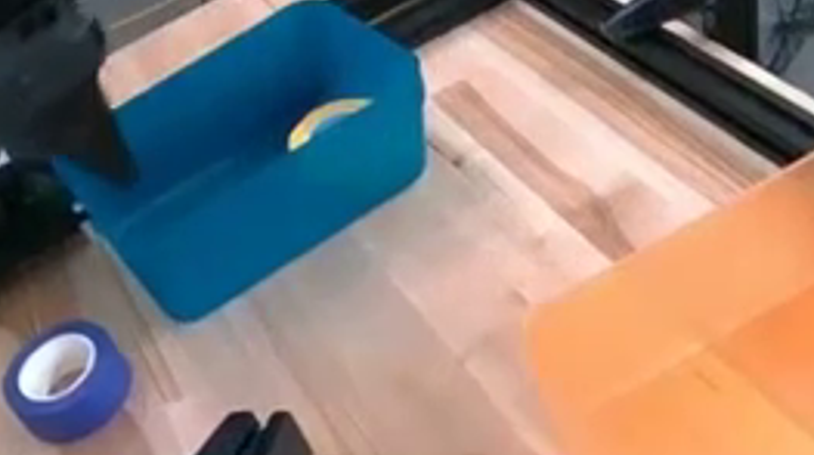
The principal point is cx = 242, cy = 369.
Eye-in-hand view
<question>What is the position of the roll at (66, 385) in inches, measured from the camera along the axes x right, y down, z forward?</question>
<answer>(-4.0, 0.4, 20.6)</answer>
